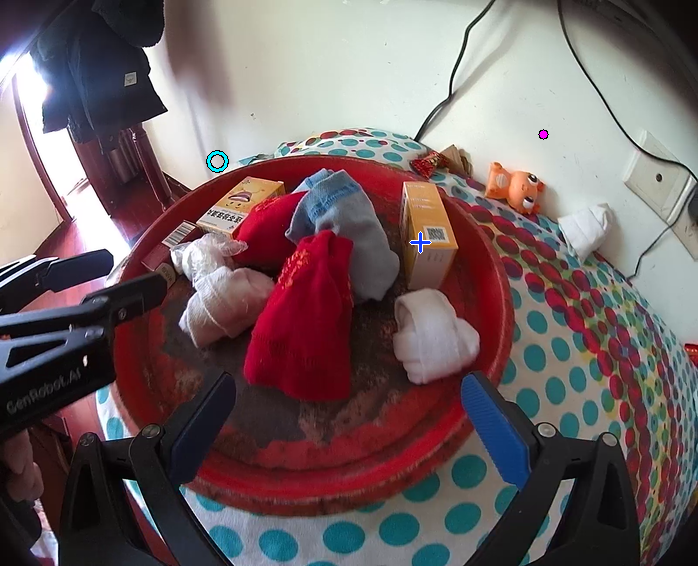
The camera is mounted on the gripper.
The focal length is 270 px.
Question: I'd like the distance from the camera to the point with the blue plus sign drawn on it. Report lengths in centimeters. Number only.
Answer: 17.7

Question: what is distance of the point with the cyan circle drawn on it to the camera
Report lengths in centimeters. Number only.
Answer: 80.5

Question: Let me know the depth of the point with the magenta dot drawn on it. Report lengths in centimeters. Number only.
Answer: 22.1

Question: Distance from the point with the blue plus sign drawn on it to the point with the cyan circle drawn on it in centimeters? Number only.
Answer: 93.5

